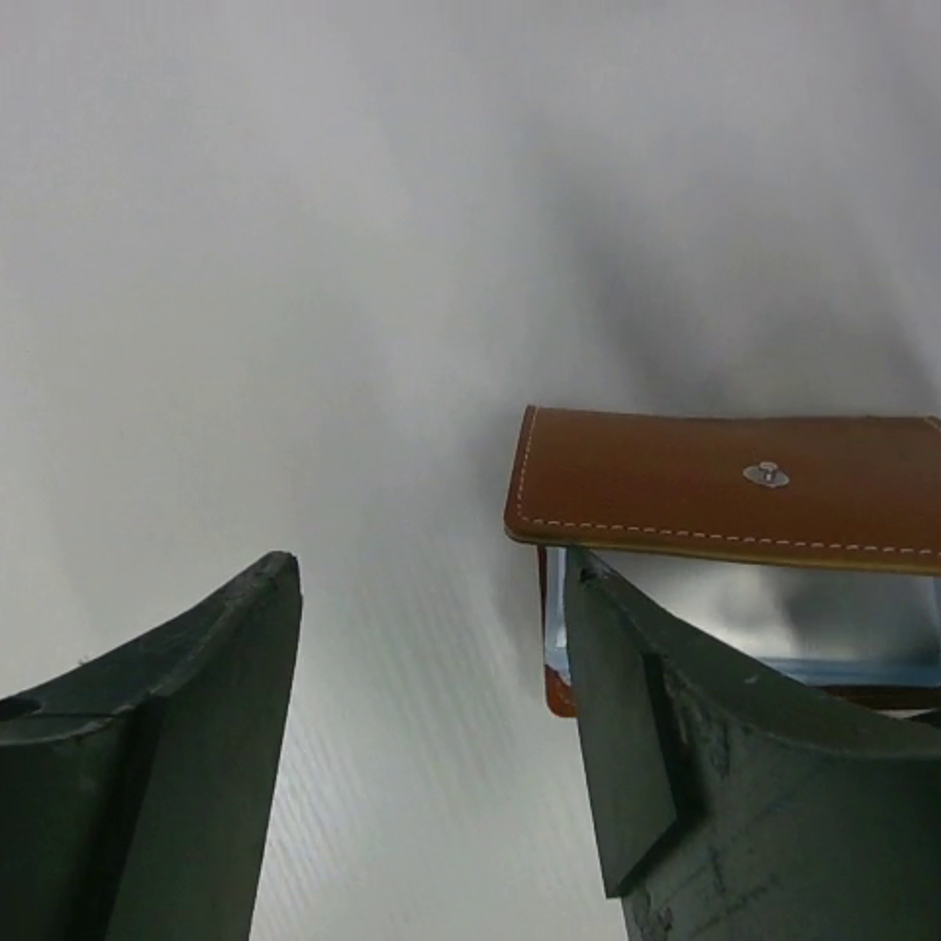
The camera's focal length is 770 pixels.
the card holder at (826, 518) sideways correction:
7.5 cm right
